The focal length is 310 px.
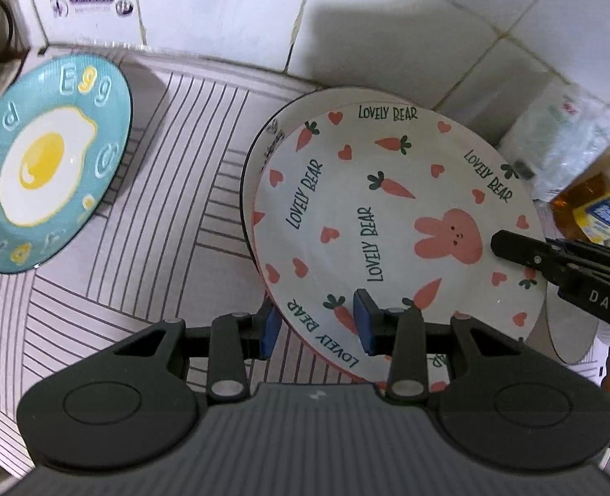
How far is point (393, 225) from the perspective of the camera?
0.196 metres

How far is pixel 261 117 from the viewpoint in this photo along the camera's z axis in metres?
0.224

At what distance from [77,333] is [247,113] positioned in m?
0.207

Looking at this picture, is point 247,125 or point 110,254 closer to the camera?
point 110,254

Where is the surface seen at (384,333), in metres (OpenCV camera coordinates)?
(0.026, 0.028, 0.096)

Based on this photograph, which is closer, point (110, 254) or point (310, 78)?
point (110, 254)

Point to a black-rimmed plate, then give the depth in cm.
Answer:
(333, 96), 22.4 cm

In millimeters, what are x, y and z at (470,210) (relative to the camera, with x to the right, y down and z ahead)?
(121, -27, 200)

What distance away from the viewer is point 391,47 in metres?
0.181

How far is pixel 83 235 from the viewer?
0.175m

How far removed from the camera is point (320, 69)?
218 millimetres

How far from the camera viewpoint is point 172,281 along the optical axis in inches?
7.35

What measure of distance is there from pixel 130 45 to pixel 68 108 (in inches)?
3.15

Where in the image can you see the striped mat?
[188,158]

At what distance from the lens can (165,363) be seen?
2.66 inches

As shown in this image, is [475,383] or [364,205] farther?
[364,205]

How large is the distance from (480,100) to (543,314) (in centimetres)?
23.9

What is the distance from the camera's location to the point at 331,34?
0.594 feet

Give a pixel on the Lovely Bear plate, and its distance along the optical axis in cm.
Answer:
(353, 203), 19.1 cm

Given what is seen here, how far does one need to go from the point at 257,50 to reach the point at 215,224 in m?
0.143
